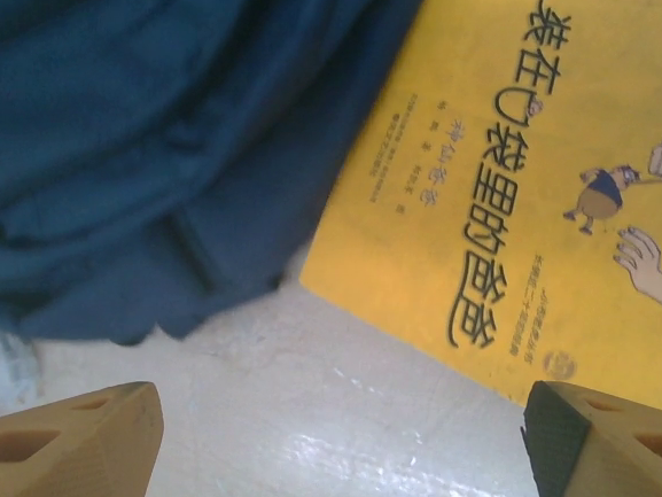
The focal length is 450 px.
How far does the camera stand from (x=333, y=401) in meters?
0.208

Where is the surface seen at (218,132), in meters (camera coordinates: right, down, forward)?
(-0.037, -0.038, 0.150)

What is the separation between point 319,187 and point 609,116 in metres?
0.105

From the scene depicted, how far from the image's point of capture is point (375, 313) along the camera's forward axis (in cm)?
17.9

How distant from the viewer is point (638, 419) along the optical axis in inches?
2.87

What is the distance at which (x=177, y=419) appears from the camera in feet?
0.845

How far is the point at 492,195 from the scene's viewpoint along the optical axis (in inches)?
6.35

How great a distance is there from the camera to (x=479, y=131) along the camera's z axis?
165 mm

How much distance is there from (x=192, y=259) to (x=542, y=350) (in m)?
0.136

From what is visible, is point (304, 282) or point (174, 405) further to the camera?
point (174, 405)

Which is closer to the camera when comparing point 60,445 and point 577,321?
point 60,445

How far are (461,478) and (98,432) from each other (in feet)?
0.492

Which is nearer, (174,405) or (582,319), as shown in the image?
(582,319)

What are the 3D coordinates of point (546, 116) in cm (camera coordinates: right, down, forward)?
(7.5, -4.6, 15.4)

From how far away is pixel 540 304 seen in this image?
0.151m

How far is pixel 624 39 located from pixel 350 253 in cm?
12.1

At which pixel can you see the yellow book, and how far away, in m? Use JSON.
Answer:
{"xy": [518, 196], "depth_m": 0.157}

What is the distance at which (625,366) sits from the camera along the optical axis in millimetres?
137
